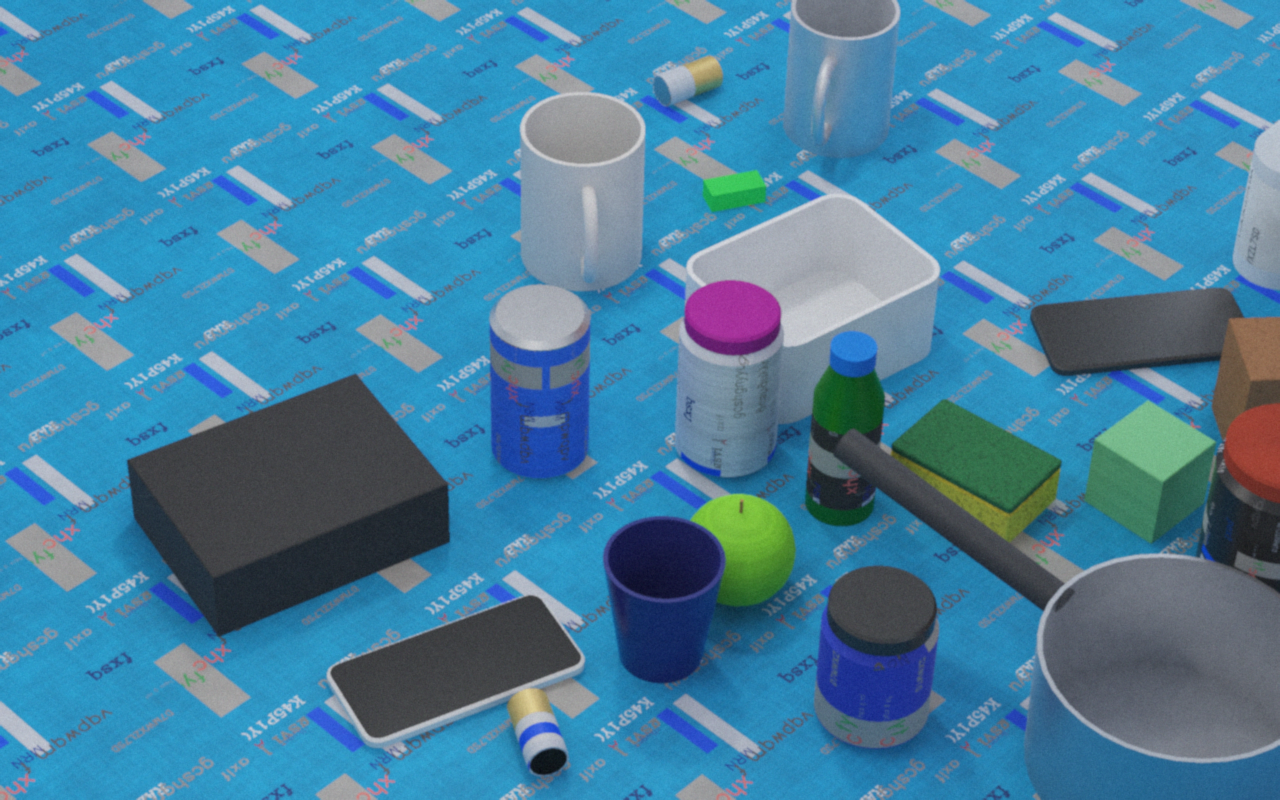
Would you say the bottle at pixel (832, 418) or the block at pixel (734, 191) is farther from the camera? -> block
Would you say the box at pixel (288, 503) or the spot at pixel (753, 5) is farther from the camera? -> spot at pixel (753, 5)
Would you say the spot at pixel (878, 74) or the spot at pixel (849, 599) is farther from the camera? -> spot at pixel (878, 74)
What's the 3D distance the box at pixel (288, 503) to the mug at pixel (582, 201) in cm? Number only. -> 34
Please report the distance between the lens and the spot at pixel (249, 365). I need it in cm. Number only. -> 207
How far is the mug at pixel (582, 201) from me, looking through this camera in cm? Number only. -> 209
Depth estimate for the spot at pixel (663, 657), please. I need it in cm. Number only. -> 183
